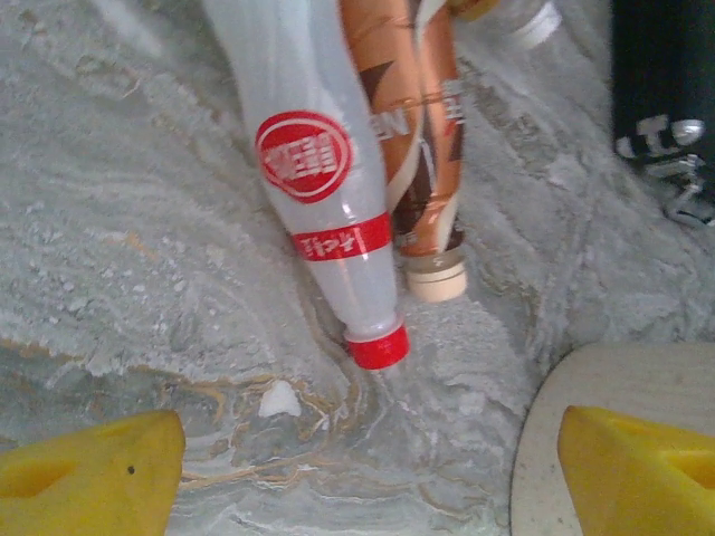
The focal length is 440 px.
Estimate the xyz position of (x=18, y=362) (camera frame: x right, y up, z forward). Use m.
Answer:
(-0.125, -0.034, 0.157)

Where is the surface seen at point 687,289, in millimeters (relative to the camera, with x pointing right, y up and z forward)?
(352, -23, 470)

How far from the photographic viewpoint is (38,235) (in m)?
0.162

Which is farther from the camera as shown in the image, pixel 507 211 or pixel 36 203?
pixel 507 211

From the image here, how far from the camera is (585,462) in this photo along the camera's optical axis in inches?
3.27

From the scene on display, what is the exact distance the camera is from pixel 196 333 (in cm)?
19.2

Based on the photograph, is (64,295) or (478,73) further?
(478,73)

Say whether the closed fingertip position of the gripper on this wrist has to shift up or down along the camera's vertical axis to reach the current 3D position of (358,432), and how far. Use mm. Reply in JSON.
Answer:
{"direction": "down", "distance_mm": 53}

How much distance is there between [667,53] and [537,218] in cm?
19.2

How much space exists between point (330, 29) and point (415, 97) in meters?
0.047

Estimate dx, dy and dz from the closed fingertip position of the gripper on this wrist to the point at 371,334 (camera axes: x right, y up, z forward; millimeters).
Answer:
(3, 3, 118)

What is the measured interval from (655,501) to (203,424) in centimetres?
17.3

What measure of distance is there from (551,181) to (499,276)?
0.100 metres

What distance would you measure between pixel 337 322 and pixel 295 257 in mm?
41

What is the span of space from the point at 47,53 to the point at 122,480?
172 millimetres

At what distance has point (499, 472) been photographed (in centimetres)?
29.3

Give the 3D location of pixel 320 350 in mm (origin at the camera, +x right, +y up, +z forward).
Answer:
(-22, -42, 224)

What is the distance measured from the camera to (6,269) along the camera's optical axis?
0.514ft

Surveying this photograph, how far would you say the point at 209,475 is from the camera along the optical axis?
0.627 feet

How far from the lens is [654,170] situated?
0.405 metres

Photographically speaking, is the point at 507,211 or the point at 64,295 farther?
the point at 507,211

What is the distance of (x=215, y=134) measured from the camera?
201mm

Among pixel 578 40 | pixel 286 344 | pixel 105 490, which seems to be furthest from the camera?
pixel 578 40

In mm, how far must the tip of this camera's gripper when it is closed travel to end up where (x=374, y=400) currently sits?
153

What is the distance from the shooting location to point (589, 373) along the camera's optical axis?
0.974 feet

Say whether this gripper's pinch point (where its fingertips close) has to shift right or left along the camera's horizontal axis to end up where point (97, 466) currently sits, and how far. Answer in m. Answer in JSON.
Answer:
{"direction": "left", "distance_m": 0.043}

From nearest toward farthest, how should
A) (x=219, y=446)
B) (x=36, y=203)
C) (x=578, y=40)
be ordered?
(x=36, y=203), (x=219, y=446), (x=578, y=40)
